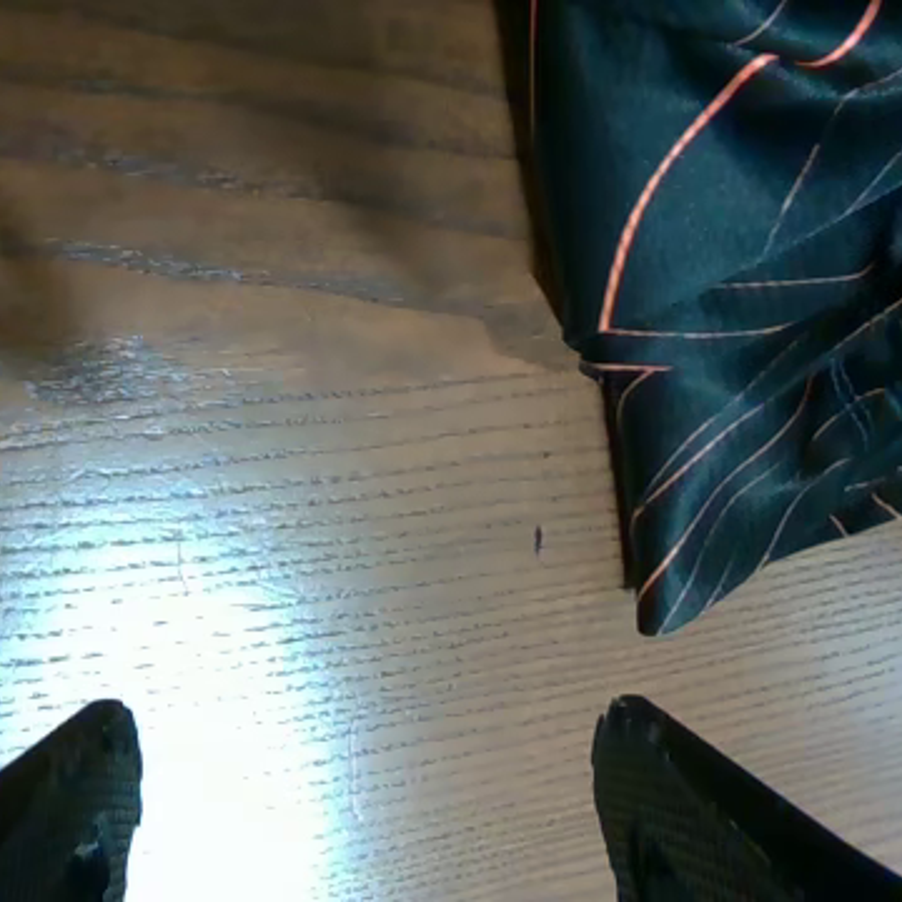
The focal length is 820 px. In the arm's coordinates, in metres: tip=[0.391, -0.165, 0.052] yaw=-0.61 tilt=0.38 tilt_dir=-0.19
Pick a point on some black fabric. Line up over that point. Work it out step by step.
Black fabric: pixel (850, 176)
Going straight down, the gripper lands at: (252, 541)
Offset right in the picture: about 0.114 m
Offset up in the picture: about 0.066 m
Picture right, in the arm's axes = (cos(yaw), sin(yaw)) = (cos(-0.61), sin(-0.61)) = (0.820, -0.573)
Picture up, in the arm's axes = (-sin(yaw), cos(yaw)) = (0.573, 0.820)
Move = offset right * picture right + offset up * picture up = 0.114 * (0.820, -0.573) + 0.066 * (0.573, 0.820) = (0.131, -0.011) m
New position = tip + move = (0.391, -0.165) + (0.131, -0.011) = (0.522, -0.176) m
Length of the move = sqrt(0.131^2 + (-0.011)^2) = 0.131 m
Lined up to begin with (within 0.02 m)? 0.131 >= 0.02, so no
